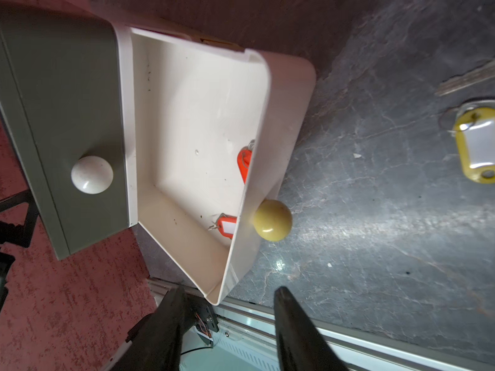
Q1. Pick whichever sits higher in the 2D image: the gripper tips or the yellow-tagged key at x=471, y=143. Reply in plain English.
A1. In the 2D image, the yellow-tagged key at x=471, y=143 appears higher than the gripper tips.

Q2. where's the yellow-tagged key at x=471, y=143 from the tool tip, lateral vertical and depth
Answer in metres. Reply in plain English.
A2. That's 0.169 m right, 0.046 m up and 0.078 m forward.

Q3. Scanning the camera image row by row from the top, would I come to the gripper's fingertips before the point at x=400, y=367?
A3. Yes.

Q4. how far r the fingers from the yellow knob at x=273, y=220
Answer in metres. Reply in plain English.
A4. 0.067 m in a straight line.

